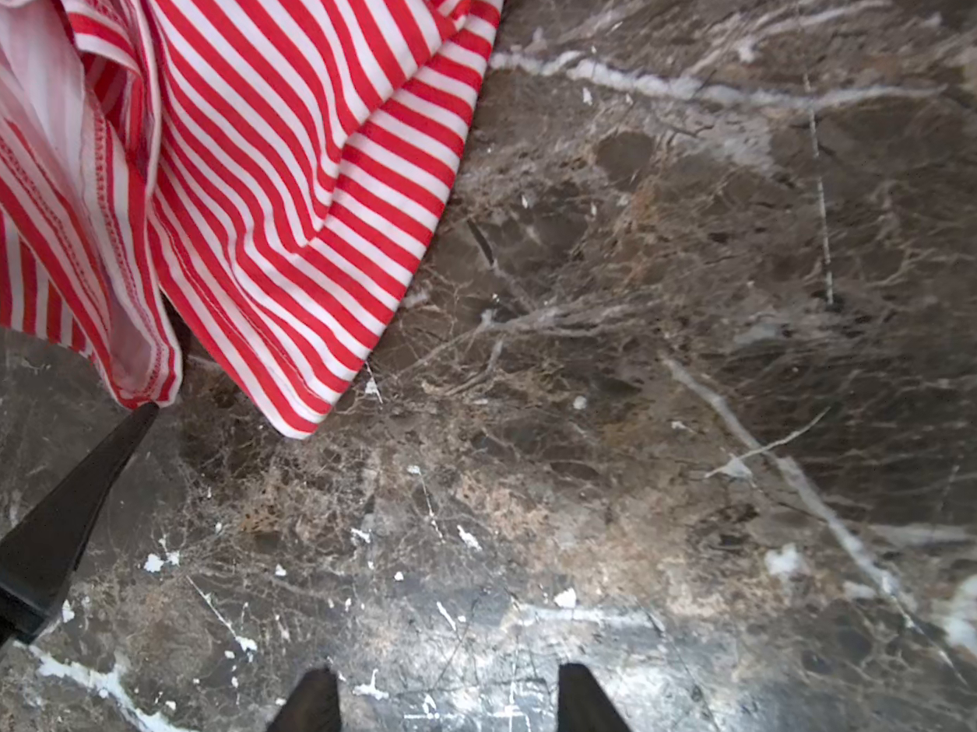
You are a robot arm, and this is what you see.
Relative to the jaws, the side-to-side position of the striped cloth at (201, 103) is 0.079 m left.
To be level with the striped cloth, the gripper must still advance 0.133 m.
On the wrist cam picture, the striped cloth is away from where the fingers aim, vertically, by 0.091 m up.
